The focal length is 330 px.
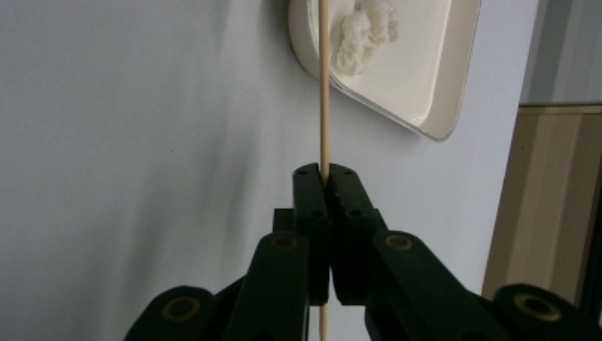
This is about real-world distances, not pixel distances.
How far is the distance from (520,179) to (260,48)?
4.600 feet

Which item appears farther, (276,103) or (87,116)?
(276,103)

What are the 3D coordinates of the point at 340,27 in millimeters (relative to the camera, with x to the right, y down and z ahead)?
(18, -64, 144)

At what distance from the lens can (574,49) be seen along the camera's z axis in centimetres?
108.5

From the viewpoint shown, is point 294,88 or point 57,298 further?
point 294,88

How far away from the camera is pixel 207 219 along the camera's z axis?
11.3 centimetres

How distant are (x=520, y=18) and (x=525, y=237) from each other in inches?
43.22

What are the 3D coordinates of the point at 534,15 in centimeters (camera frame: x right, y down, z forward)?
(28.0, -18.6, 39.1)

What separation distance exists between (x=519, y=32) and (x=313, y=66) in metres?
0.347

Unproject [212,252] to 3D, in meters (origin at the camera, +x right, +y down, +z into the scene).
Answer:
(-0.032, 0.030, 0.116)

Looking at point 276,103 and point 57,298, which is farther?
point 276,103

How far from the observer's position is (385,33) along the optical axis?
0.516 ft

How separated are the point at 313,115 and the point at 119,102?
0.079 m

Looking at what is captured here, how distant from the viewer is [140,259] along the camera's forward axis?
98 mm

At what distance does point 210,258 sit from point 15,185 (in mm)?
61

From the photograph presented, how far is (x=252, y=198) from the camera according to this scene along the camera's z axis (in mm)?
126

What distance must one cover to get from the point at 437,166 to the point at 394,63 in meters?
0.101

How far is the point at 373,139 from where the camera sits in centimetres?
18.2

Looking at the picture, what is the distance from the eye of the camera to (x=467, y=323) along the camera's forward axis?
0.159 ft

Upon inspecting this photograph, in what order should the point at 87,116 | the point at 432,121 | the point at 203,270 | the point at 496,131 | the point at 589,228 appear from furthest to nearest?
the point at 589,228, the point at 496,131, the point at 432,121, the point at 203,270, the point at 87,116

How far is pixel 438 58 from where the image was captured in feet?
0.720

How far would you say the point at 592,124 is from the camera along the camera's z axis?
1039 mm

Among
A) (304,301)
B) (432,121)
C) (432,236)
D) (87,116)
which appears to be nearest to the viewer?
(304,301)
